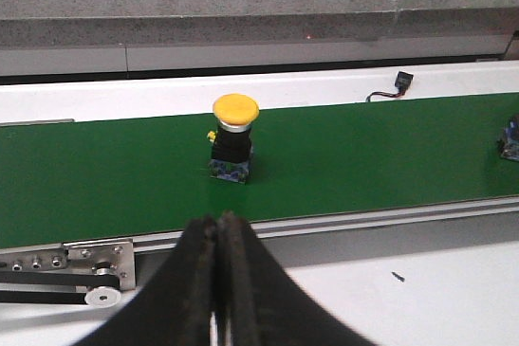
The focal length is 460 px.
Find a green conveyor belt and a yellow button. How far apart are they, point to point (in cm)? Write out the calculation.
Green conveyor belt: pixel (60, 182), depth ≈ 40.6 cm
Yellow button: pixel (232, 108), depth ≈ 37.9 cm
Offset across the image ≈ 16.2 cm
Depth offset = 40.6 - 37.9 = 2.7 cm
Straight-line distance = √(offset across the image² + depth offset²) = √(16.2² + 2.7²) = 16.4 cm
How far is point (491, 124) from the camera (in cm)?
49.3
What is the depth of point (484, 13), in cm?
66.3
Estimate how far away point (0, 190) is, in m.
0.395
